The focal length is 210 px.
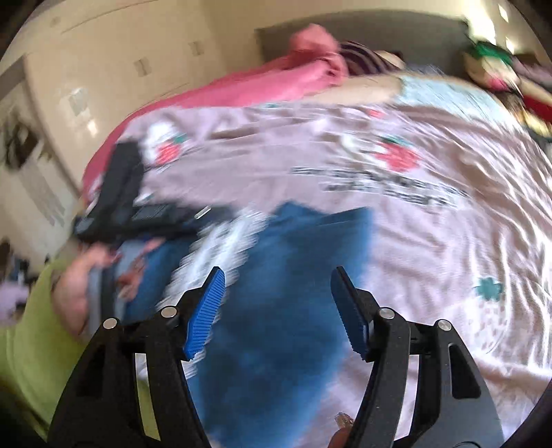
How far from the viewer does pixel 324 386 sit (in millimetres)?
112

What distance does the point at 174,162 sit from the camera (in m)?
0.506

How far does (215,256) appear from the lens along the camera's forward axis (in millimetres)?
199

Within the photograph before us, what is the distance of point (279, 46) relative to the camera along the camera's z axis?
1.623 m

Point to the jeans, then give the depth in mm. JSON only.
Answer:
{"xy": [276, 310], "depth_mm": 153}

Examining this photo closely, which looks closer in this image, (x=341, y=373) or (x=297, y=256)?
(x=341, y=373)

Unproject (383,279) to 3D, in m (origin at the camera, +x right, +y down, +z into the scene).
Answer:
(0.093, 0.051, 0.161)

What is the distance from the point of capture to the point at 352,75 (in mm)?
1049

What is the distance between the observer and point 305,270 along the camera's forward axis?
17.2cm

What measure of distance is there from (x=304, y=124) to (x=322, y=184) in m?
0.202

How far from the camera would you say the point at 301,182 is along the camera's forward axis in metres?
0.292

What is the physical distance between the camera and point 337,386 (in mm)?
111

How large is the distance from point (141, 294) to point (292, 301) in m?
0.183

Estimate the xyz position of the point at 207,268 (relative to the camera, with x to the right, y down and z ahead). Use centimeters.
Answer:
(-6.5, 4.7, 19.3)

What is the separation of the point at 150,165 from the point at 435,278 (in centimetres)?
63.8

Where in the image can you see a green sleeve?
(27,344)

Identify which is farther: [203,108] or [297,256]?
[203,108]

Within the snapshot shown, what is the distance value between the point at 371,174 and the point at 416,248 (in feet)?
0.431

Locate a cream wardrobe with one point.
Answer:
[103,62]

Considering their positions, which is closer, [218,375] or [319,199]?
[218,375]
